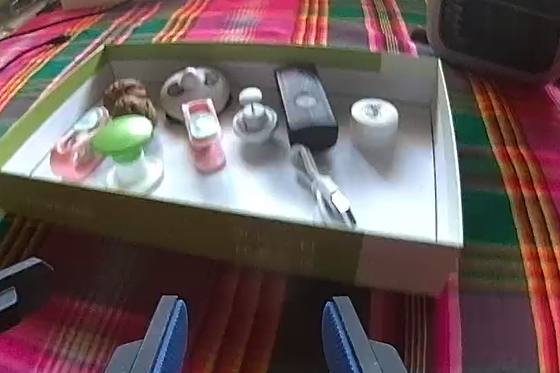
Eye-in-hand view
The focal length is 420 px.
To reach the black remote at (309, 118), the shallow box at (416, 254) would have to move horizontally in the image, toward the left.
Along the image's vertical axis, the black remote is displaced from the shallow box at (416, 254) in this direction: up.
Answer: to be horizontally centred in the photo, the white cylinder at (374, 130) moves left.
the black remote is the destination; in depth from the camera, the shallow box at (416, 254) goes farther
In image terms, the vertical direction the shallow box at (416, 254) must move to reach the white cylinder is up.
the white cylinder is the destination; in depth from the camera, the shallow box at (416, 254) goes farther
